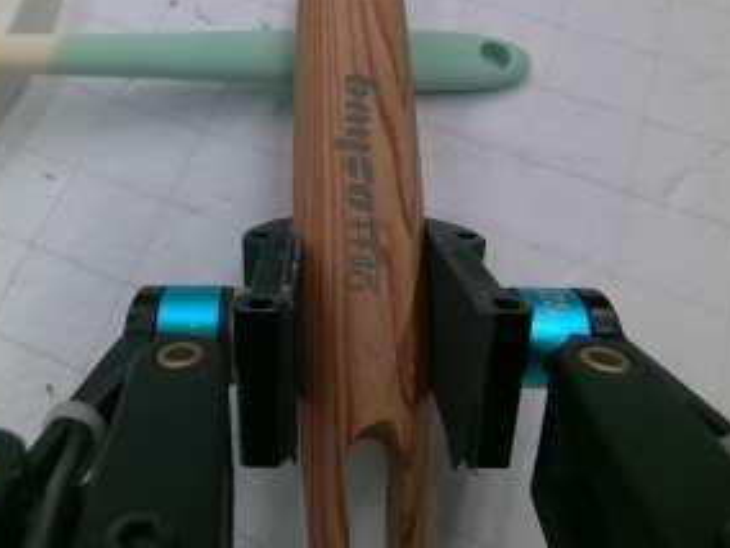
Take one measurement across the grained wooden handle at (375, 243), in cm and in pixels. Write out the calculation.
Physical size ≈ 1.8 cm
Endpoints: (305, 245), (420, 242)
Size in pixels = √((420 − 305)² + (245 − 242)²) = 115 px
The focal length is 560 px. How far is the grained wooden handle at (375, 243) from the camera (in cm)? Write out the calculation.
Depth = focal length × physical size / size in pixels = 560 × 1.8 / 115 = 8.8 cm
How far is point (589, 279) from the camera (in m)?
0.117
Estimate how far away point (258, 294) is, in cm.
7.2
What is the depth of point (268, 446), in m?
0.073
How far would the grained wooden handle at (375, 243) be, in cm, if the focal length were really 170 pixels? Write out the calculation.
Depth = focal length × physical size / size in pixels = 170 × 1.8 / 115 = 2.7 cm
